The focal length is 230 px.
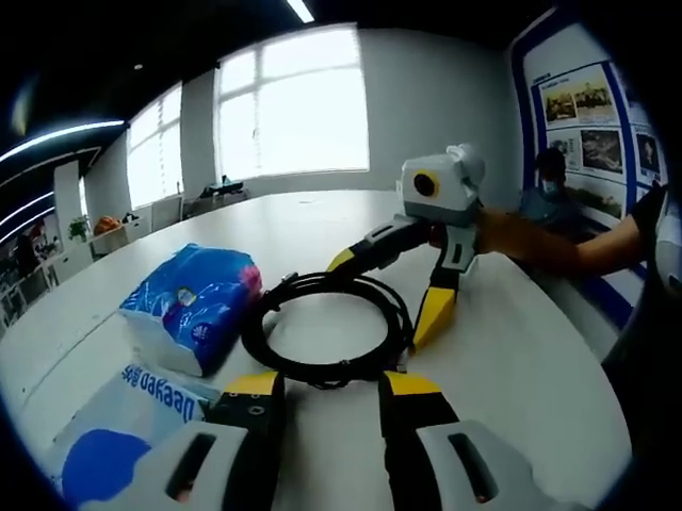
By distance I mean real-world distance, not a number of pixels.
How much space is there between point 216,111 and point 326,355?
3417 millimetres

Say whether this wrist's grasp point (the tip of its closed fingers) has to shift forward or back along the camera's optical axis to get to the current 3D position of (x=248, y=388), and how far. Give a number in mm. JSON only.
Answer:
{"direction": "back", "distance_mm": 39}

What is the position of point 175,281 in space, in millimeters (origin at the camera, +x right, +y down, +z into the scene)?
(-139, 11, 155)

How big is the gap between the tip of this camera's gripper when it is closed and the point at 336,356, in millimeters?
41

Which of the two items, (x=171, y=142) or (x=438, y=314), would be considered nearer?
(x=438, y=314)

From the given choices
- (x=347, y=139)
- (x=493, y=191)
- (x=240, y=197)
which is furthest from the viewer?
(x=240, y=197)

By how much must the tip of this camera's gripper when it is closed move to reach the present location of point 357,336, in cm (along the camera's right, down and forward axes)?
(1.9, 0.6, 5.7)

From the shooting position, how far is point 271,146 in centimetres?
229.4

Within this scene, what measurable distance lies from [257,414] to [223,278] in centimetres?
15.1

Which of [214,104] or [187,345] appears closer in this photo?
[187,345]

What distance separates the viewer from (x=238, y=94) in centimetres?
205.4

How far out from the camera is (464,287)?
0.796 feet

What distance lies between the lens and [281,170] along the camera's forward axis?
2.40 metres

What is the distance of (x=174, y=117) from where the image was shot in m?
2.25

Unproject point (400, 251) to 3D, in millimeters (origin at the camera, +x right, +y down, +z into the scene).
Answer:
(68, -19, 241)

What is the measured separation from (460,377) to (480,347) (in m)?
0.04

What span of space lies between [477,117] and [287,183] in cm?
217.8

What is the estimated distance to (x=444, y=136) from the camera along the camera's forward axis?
67.23 inches

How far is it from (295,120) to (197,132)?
1531mm

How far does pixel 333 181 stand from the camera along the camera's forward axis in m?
2.23

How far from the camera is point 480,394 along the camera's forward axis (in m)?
0.11

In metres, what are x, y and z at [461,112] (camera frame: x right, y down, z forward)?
(1.194, -1.514, 1.534)

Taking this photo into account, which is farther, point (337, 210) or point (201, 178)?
point (201, 178)

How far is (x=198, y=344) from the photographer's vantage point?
13.1 centimetres

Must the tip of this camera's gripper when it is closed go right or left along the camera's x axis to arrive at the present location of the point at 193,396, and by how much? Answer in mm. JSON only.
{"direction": "left", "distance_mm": 70}

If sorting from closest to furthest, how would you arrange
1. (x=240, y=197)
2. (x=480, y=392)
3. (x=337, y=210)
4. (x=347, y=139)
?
1. (x=480, y=392)
2. (x=337, y=210)
3. (x=347, y=139)
4. (x=240, y=197)

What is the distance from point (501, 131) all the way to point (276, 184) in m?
2.53
